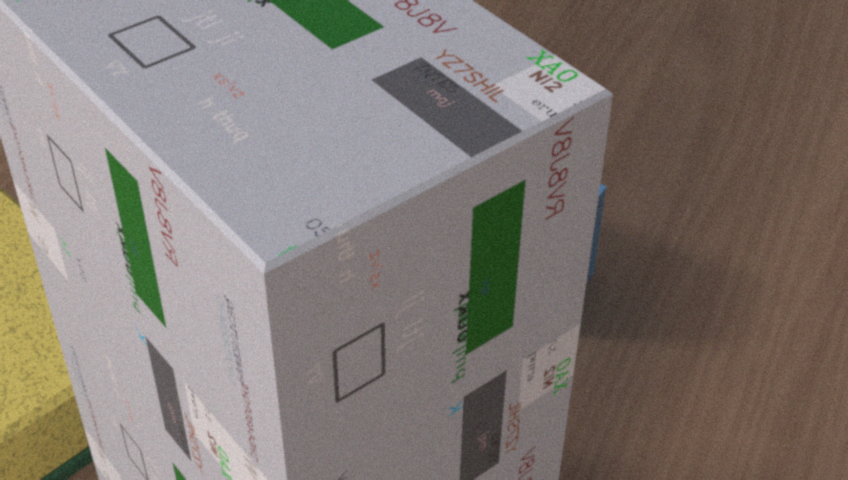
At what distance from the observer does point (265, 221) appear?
156 millimetres

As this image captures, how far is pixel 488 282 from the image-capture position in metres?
0.185

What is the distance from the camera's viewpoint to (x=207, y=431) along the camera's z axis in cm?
20.3

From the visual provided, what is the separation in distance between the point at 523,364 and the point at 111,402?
0.309ft

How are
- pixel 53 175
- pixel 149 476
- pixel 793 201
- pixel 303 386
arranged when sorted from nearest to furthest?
pixel 303 386
pixel 53 175
pixel 149 476
pixel 793 201

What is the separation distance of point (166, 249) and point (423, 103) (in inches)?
1.68

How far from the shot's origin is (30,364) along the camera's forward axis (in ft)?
1.073

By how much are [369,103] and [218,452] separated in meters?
0.067

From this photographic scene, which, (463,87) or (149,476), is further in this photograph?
(149,476)

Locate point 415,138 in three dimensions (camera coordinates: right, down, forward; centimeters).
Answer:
(-0.1, -1.4, 16.9)

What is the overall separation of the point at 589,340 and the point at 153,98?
0.227 metres

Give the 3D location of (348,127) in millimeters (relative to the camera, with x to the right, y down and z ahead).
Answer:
(-10, -16, 170)

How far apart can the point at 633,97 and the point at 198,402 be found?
0.999ft

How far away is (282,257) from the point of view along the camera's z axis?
15.2cm

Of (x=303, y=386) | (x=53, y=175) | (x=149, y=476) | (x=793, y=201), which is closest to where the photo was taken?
(x=303, y=386)

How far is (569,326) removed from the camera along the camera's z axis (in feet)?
0.686

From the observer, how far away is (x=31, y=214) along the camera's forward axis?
23.7 cm

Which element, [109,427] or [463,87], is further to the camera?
[109,427]

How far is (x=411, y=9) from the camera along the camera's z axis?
0.631 ft

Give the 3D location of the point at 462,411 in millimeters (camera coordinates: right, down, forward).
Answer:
(6, 28, 202)

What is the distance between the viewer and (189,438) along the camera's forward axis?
0.214 metres

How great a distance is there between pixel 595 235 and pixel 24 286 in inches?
6.73

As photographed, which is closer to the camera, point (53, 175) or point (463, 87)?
point (463, 87)
